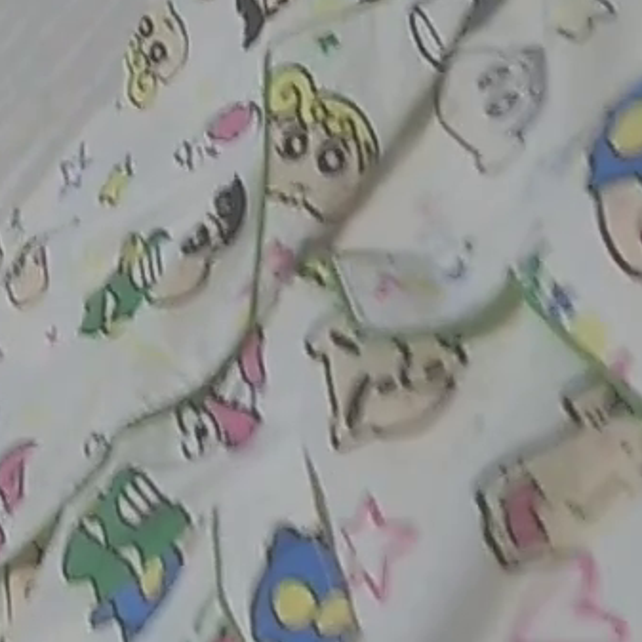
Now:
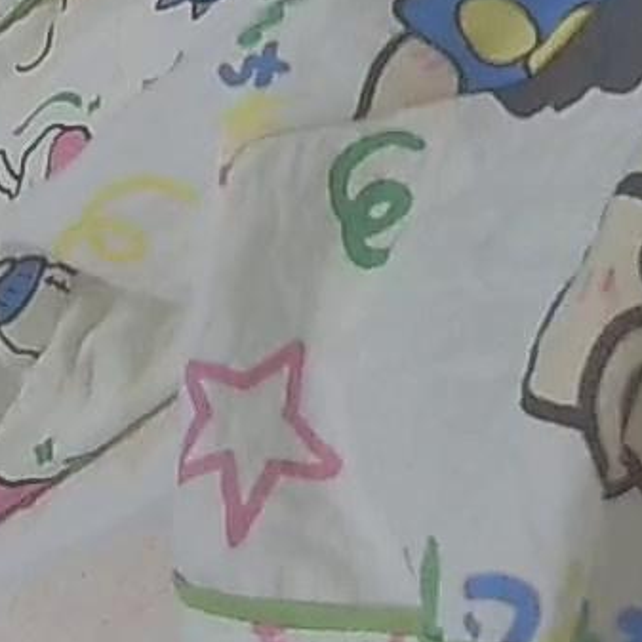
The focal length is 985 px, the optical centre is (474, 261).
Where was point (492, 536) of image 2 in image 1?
out of view
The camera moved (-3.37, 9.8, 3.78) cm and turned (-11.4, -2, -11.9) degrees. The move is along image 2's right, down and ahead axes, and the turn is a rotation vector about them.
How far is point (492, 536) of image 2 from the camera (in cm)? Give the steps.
Same point in image 1: out of view, so can't triangulate
Depth by eye ≈ 9.2 cm
